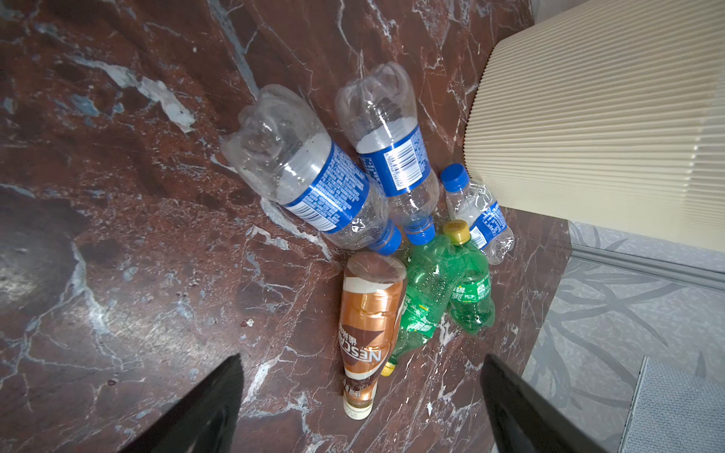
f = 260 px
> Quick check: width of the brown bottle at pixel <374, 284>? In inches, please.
2.0 inches
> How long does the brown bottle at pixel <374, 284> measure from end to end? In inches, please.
6.7 inches
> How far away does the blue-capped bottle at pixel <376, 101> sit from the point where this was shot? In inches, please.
7.1 inches
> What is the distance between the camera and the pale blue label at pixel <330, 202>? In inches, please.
6.7 inches
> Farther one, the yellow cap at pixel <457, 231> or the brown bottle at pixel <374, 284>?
the yellow cap
